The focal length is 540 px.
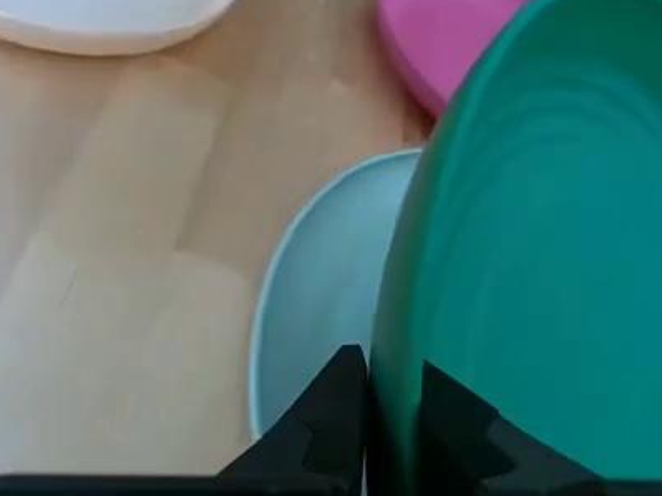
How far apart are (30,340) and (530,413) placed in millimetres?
151

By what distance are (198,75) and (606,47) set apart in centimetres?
17.8

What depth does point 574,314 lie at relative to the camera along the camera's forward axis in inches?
5.74

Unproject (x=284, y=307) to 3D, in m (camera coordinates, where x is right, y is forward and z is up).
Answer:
(-0.018, 0.201, -0.023)

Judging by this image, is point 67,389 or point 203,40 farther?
point 203,40

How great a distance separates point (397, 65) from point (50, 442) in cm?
25.4

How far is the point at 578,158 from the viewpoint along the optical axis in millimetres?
155

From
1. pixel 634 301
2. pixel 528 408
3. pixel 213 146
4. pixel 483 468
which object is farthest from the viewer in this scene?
pixel 213 146

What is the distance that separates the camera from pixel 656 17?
159 mm

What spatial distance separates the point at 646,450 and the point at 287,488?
0.152 metres

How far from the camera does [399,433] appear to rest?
7.8 cm

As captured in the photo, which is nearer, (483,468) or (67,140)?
(483,468)

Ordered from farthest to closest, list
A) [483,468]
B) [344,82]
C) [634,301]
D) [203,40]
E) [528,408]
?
1. [344,82]
2. [203,40]
3. [634,301]
4. [528,408]
5. [483,468]

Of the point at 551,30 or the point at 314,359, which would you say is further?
the point at 314,359

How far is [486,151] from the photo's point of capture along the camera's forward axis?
0.437 ft

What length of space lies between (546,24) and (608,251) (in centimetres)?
6.6

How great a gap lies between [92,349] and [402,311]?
0.429ft

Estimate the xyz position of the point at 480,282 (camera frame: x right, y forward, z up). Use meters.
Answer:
(0.036, 0.129, -0.008)

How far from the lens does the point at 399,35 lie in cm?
32.0

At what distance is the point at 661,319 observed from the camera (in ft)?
0.539

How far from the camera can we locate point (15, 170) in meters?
0.196

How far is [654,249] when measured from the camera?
0.169 metres

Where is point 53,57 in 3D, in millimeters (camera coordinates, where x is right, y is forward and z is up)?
(-118, 229, 81)
